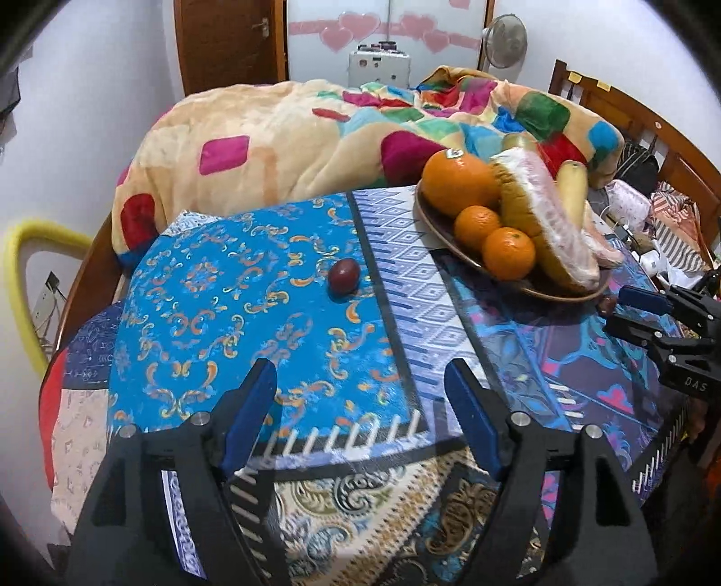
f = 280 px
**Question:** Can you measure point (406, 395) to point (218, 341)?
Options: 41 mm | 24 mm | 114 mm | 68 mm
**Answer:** 114 mm

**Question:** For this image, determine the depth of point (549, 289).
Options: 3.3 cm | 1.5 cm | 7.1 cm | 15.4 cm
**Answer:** 15.4 cm

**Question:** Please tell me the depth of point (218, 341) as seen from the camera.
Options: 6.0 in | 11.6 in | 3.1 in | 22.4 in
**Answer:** 6.0 in

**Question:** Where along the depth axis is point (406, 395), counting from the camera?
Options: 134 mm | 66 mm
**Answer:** 134 mm

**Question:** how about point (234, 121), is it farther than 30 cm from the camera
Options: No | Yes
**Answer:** Yes

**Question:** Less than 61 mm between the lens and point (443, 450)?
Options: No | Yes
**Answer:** No

